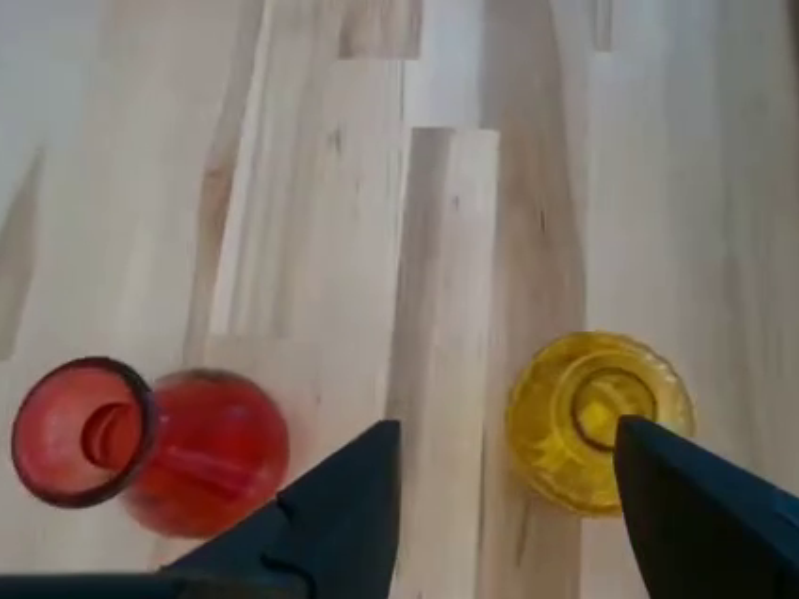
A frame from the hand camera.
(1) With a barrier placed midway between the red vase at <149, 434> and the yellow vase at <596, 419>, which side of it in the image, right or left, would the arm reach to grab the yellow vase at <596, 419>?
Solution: right
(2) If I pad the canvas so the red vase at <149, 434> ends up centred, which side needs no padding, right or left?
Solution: right
